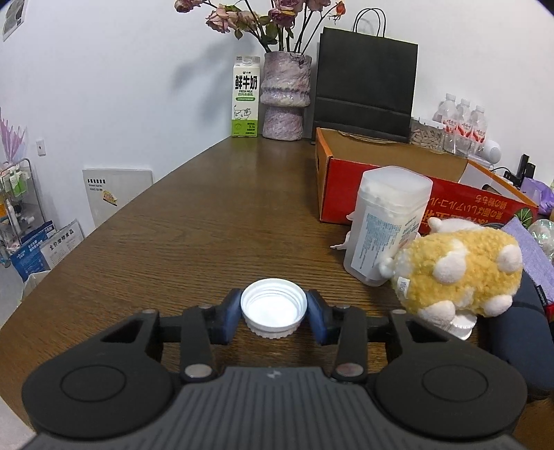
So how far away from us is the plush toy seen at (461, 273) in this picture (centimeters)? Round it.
About 12 cm
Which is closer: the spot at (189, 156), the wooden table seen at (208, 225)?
The wooden table seen at (208, 225)
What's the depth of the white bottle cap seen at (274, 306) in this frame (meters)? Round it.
About 0.14 m
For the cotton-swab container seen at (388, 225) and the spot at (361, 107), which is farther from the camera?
The spot at (361, 107)
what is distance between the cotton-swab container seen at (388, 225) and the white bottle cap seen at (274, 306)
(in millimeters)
About 92 mm
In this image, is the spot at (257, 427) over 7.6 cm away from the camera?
No
